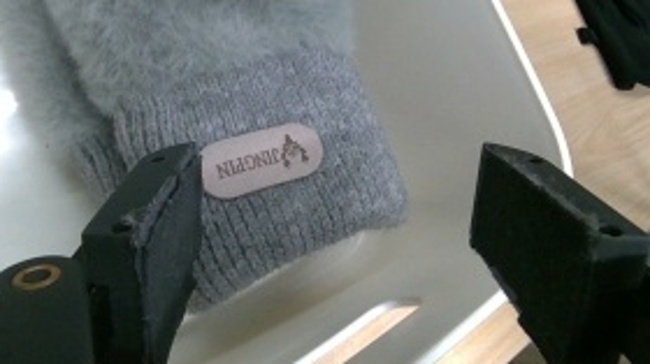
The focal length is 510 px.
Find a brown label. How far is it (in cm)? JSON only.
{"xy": [261, 158], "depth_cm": 15.6}
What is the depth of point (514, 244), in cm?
8.7
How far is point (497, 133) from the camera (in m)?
0.175
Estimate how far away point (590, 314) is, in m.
0.069
